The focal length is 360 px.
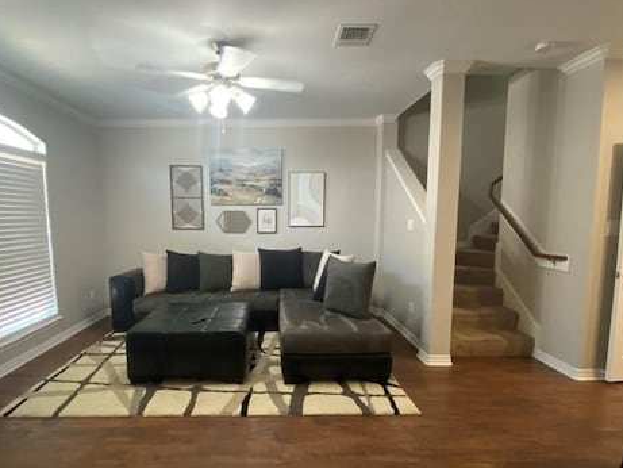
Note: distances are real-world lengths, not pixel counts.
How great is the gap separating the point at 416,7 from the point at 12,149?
351 cm

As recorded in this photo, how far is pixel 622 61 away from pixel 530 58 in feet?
2.18

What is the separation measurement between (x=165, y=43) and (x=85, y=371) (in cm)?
274

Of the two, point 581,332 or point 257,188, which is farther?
point 257,188

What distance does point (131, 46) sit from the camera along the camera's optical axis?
269cm

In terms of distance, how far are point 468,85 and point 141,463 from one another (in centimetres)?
541

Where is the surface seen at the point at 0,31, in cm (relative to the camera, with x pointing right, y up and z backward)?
(-214, 138, -238)

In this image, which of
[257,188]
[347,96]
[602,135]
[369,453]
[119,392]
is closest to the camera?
[369,453]

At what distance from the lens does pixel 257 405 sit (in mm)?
2528

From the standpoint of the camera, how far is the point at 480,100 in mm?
5592

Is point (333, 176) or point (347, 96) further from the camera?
point (333, 176)

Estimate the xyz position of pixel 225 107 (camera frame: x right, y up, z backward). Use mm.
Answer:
(-725, 1026, -2983)

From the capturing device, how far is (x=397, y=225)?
179 inches

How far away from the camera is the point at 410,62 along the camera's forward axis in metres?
3.25

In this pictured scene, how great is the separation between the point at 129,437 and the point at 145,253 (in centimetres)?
266

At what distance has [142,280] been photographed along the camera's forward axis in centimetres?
423

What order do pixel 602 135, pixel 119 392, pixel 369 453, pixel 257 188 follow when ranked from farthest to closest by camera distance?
1. pixel 257 188
2. pixel 602 135
3. pixel 119 392
4. pixel 369 453

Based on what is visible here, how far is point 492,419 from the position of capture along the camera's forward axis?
2.54 m

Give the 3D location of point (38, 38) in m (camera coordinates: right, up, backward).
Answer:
(-1.96, 1.39, -2.50)

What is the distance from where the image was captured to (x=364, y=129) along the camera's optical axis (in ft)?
17.1

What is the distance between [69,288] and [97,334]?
65 centimetres

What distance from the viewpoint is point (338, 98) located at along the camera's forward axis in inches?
165

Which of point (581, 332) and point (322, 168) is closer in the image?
point (581, 332)
